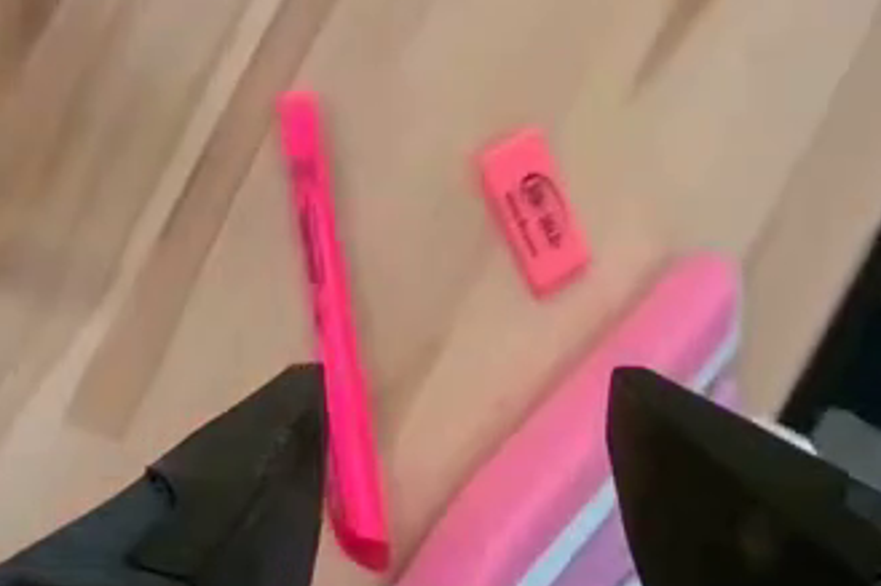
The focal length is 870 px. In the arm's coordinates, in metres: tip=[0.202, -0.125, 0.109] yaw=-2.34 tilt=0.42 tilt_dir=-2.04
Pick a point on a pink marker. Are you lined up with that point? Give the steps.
Pink marker: at (328, 317)
Spot straight below the gripper: (250, 228)
Gap right in the picture ≈ 0.019 m
Gap up in the picture ≈ -0.026 m
Picture right, in the arm's axes = (cos(yaw), sin(yaw)) = (cos(-2.34), sin(-2.34)) = (-0.696, -0.718)
Picture up, in the arm's axes = (-sin(yaw), cos(yaw)) = (0.718, -0.696)
Move = gap right × picture right + gap up × picture up = 0.019 × (-0.696, -0.718) + (-0.026) × (0.718, -0.696) = (-0.032, 0.004) m
Goal = tip + move = (0.202, -0.125) + (-0.032, 0.004) = (0.170, -0.121) m
Length of the move = √((-0.032)² + 0.004²) = 0.032 m
Lined up (within 0.02 m)? 0.032 ≥ 0.02, so no
